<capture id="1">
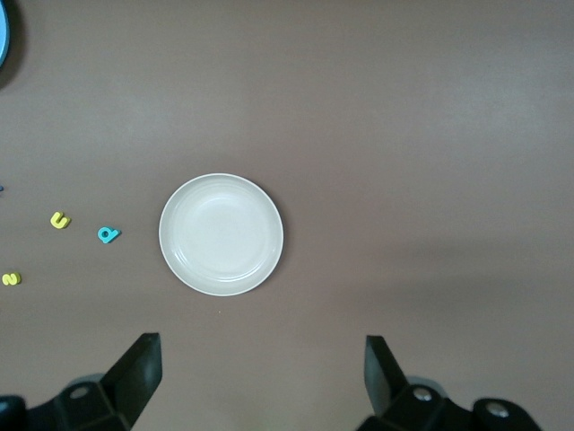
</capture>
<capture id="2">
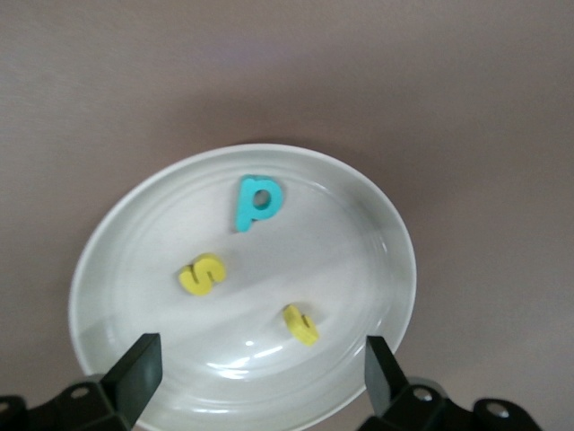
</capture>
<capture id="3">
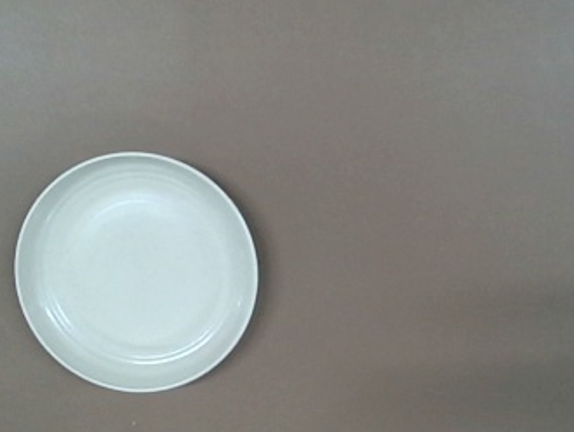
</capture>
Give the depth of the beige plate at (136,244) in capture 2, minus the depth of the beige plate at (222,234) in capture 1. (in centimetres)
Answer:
-38.0
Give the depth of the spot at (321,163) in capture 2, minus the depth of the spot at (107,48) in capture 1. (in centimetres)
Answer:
-35.0
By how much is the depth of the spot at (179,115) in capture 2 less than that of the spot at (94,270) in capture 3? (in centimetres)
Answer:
37.8
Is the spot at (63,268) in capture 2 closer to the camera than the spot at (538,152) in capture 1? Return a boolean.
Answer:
true
